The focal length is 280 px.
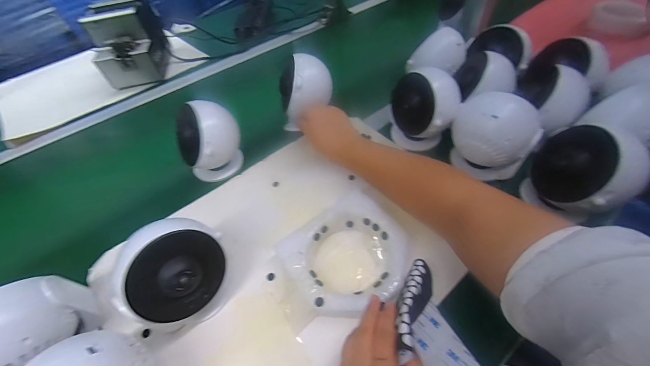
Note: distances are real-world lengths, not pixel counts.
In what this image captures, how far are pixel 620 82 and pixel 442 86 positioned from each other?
24.8 centimetres

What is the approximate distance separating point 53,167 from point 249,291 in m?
1.133

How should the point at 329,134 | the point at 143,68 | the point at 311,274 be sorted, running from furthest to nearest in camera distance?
the point at 143,68
the point at 329,134
the point at 311,274

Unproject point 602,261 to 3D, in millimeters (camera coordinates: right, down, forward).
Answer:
(183, 52, 183)

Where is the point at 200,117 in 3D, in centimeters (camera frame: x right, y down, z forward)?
(-18.4, -9.6, 40.8)

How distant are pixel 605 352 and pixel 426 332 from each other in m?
0.171

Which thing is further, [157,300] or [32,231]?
[32,231]

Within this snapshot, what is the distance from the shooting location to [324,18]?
853 mm

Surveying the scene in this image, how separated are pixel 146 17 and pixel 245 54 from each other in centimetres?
24.5

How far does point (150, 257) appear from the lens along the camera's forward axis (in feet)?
0.871

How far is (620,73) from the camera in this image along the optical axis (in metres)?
0.393

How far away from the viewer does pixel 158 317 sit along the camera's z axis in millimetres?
277

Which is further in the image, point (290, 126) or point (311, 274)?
point (290, 126)

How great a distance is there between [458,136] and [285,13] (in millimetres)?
800

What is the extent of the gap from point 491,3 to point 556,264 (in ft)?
1.802

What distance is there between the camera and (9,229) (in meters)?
1.036

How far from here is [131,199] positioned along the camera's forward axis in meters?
1.235

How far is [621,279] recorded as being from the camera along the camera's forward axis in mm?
172

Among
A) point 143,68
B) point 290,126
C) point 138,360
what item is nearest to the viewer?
point 138,360

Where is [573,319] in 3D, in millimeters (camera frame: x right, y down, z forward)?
(166, 91, 185)

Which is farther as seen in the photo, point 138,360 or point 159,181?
point 159,181

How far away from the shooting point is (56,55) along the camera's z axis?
85.5 cm

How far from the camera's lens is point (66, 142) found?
1030 mm
